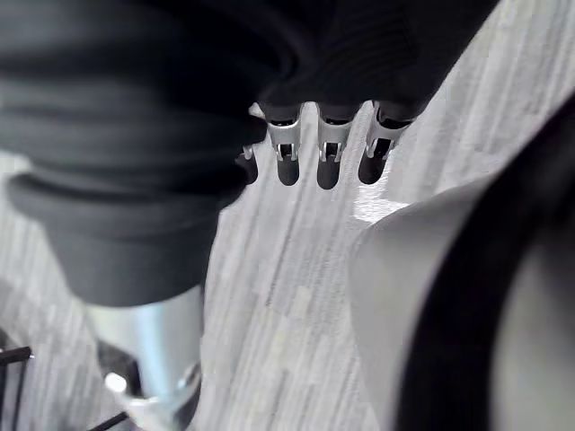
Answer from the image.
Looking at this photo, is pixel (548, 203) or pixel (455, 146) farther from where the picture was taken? pixel (455, 146)
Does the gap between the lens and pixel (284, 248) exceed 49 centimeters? Yep.
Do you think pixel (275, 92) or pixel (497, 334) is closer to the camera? pixel (275, 92)
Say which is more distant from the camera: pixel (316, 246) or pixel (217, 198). pixel (316, 246)
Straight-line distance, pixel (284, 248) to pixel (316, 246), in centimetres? 7.8
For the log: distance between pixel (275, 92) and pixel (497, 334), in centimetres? 14.2
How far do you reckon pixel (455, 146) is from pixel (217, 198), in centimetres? 58.0
